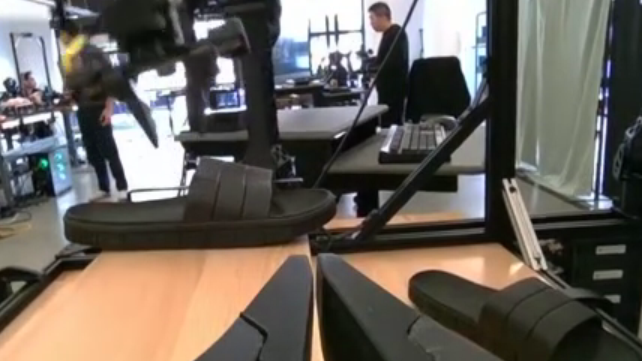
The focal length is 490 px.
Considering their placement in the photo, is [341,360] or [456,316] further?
[456,316]

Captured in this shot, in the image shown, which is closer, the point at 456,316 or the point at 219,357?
the point at 219,357

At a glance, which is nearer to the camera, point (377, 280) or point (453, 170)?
point (377, 280)

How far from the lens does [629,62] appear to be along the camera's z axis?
3.222m

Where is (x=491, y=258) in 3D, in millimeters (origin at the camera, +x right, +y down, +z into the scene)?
(252, 118, 764)

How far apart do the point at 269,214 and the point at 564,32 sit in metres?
3.797

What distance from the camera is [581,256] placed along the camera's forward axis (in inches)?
32.79

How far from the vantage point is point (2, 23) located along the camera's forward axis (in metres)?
4.431

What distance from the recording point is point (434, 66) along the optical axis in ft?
11.811

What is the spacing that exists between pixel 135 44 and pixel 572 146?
3.760 meters

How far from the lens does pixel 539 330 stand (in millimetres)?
488

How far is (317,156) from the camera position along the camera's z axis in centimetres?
116.8

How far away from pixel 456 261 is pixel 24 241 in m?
3.476

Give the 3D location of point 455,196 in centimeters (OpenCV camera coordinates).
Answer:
(27.3, 3.4, 104.5)

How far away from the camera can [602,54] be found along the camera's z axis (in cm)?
337.0

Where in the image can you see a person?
(387,45)

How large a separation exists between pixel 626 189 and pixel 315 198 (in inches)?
24.20

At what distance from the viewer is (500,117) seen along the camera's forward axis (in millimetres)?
785
